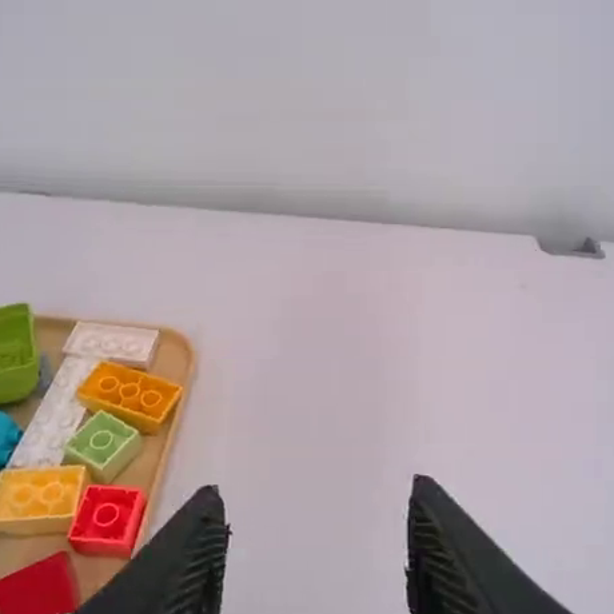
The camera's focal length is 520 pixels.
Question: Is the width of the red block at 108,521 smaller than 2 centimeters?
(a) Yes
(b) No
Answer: (b)

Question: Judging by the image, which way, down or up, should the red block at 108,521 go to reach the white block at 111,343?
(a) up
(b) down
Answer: (a)

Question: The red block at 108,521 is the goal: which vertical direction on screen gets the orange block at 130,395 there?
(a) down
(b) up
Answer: (a)

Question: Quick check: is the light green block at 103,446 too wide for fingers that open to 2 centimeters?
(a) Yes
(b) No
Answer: (a)

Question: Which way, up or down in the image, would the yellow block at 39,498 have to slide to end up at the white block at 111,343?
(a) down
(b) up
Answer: (b)

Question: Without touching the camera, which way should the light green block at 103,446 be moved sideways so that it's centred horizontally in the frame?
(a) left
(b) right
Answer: (b)

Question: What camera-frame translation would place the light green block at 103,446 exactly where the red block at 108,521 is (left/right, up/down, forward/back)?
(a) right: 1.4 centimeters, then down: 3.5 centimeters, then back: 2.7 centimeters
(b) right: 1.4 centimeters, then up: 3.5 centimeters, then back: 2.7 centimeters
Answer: (a)

